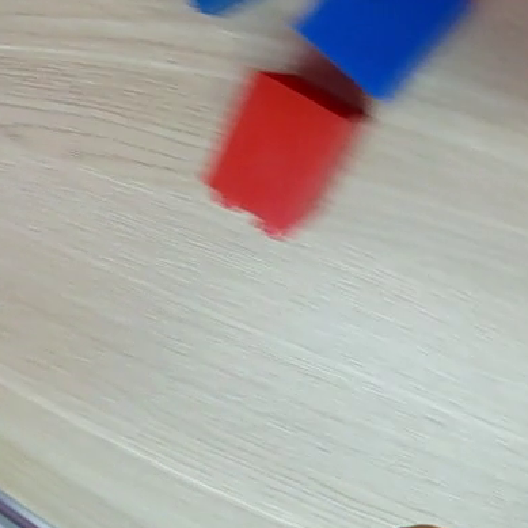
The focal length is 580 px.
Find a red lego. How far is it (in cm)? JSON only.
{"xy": [292, 129], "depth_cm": 15.4}
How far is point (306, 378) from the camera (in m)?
0.21
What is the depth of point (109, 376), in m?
0.26
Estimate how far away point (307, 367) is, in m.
0.21
